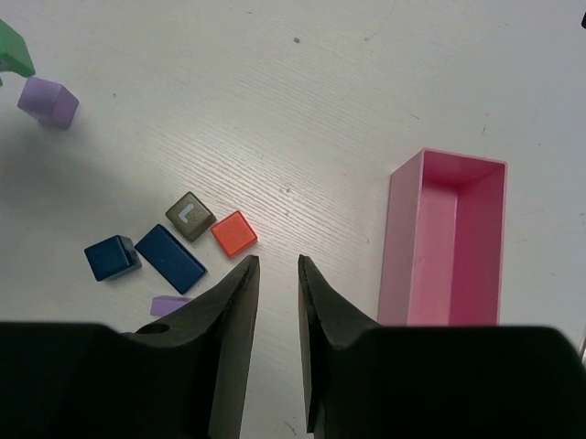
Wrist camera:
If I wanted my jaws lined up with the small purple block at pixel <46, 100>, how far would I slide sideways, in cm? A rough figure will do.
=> left: 21 centimetres
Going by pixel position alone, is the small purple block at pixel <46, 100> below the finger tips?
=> no
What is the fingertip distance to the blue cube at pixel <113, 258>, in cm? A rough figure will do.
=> 20 centimetres
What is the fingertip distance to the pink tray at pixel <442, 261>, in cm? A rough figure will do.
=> 25 centimetres
